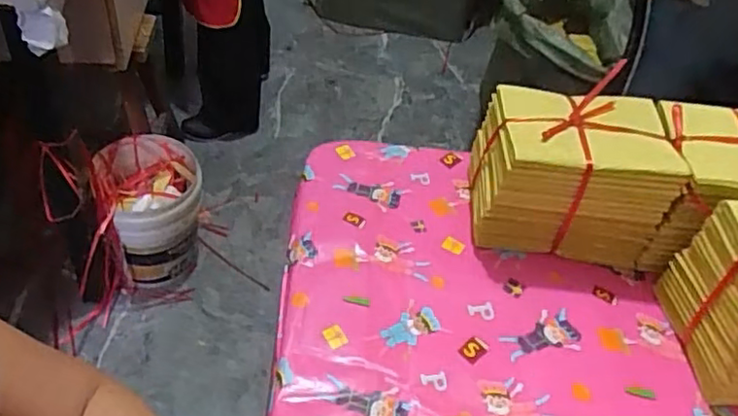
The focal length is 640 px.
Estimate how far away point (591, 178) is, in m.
0.603
